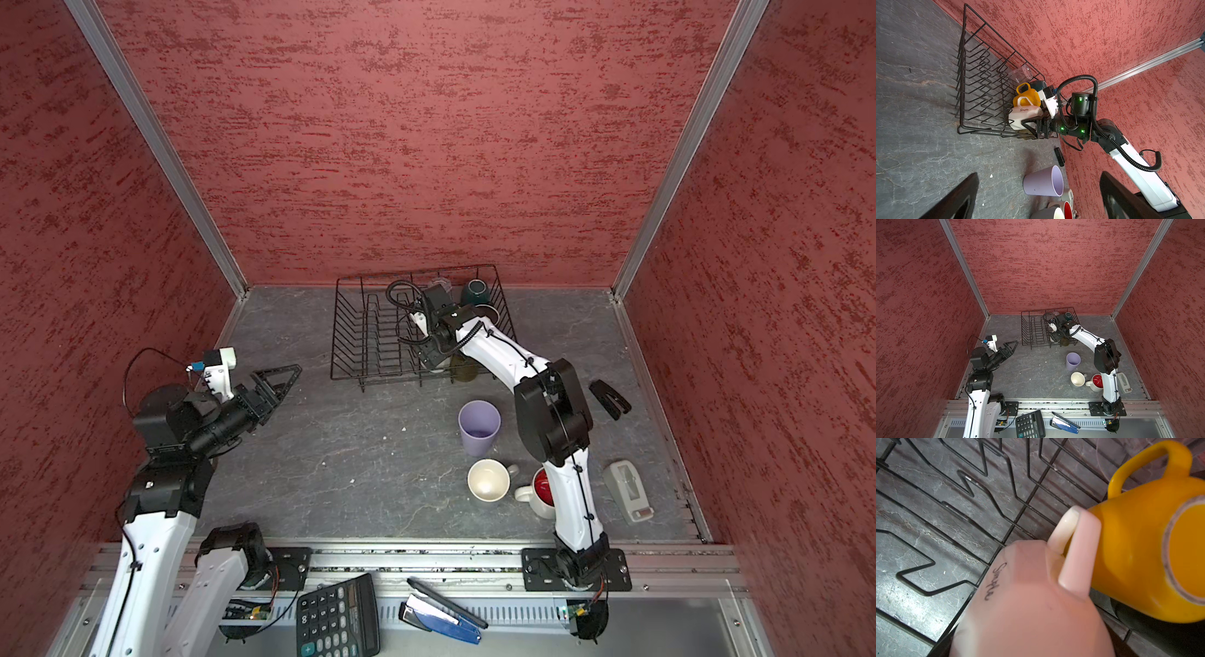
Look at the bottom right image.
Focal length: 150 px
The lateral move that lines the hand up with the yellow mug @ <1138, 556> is 6 centimeters to the right.
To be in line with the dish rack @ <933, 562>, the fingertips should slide 11 centimeters to the left.
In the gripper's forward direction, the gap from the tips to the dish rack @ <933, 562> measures 9 centimeters.
